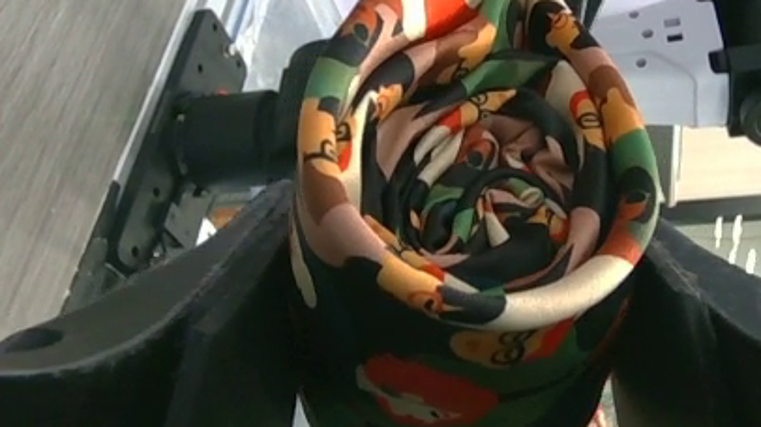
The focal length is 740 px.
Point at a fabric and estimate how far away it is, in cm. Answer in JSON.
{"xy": [478, 186], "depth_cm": 11.8}
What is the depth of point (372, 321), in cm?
8.7
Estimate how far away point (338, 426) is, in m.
0.108
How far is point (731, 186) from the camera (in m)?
4.209
